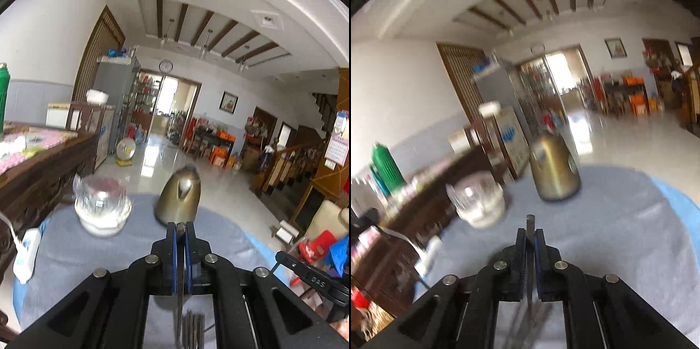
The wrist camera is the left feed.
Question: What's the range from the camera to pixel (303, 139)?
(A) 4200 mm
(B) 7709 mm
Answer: A

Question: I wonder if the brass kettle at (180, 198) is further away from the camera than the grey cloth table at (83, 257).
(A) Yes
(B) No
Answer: A

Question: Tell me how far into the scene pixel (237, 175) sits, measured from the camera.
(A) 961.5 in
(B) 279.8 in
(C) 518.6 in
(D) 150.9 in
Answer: D

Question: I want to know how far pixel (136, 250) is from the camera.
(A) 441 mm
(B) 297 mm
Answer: A

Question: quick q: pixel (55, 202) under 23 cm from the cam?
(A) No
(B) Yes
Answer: A

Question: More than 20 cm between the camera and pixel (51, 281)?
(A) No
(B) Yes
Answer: B

